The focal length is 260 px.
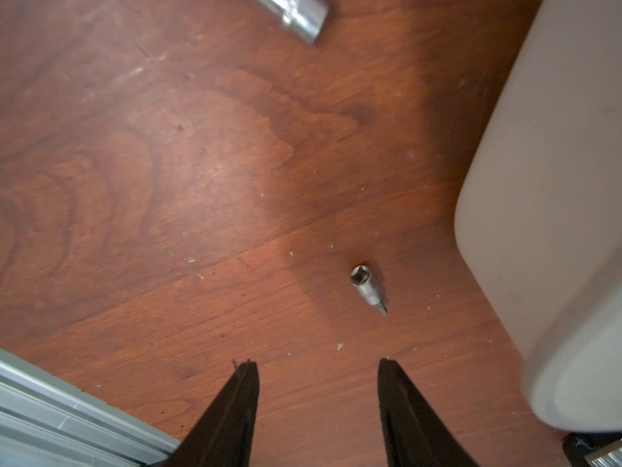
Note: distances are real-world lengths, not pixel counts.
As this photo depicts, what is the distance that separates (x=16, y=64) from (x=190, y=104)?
0.05 meters

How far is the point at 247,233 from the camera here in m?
0.11

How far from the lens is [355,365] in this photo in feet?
0.59

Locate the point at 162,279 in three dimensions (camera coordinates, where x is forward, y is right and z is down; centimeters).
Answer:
(12.7, -6.9, 2.0)

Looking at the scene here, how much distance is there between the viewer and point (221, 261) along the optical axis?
123 mm

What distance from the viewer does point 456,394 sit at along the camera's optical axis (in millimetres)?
220

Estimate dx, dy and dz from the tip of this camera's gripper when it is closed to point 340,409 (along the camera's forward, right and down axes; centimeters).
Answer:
(12.2, 2.0, 8.6)

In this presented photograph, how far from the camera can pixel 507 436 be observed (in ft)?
0.96

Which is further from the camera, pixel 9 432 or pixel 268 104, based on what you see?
pixel 9 432

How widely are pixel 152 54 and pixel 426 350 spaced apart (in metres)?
0.20

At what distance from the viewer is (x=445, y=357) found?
0.606ft

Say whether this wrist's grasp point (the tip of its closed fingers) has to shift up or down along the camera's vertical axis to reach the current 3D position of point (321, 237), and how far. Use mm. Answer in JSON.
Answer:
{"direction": "up", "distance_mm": 48}

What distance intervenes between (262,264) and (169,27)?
8.6cm

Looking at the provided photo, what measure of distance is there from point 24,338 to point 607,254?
9.04 inches

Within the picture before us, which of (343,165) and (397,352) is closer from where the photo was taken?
(343,165)

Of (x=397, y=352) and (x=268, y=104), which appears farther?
(x=397, y=352)

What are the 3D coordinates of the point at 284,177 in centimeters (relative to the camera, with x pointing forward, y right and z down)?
(10.1, -1.0, -2.0)

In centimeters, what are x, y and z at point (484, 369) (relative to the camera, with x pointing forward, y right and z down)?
(20.1, 13.6, 9.9)

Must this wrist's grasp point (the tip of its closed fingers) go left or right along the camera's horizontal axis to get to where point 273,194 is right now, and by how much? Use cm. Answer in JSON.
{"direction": "left", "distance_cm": 1.9}

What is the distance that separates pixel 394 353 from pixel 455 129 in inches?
5.46

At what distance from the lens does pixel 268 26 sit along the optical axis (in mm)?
75

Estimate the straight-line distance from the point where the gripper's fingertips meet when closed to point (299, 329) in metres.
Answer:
0.06

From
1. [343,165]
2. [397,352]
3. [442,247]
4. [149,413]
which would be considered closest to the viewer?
[343,165]

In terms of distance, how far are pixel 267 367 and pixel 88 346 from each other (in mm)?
100

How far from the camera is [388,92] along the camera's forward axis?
0.281ft

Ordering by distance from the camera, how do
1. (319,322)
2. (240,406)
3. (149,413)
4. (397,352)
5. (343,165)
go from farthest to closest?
(149,413) → (397,352) → (319,322) → (343,165) → (240,406)

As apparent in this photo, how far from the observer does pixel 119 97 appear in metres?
0.08
